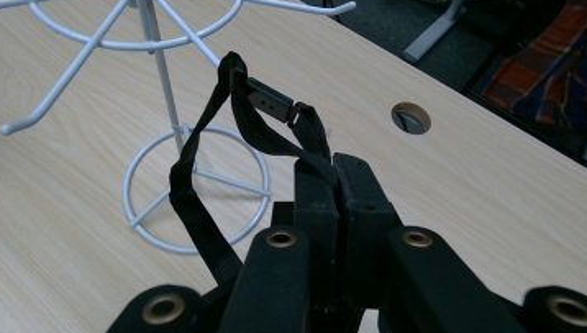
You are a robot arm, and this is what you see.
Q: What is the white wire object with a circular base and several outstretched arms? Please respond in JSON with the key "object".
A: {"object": "rack"}
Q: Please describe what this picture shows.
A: A black gripper is positioned at a black strap with a buckle that hangs from a white wire rack on a light wooden table.
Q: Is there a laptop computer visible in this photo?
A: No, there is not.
Q: Need the farther of the spot at (579, 184) and the spot at (517, 123) from the camera.
A: The spot at (517, 123)
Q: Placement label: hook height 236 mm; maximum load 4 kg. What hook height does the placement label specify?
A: 236 mm
Q: the rack at pixel (168, 86) or the spot at (194, 269) nearer to camera
A: The rack at pixel (168, 86)
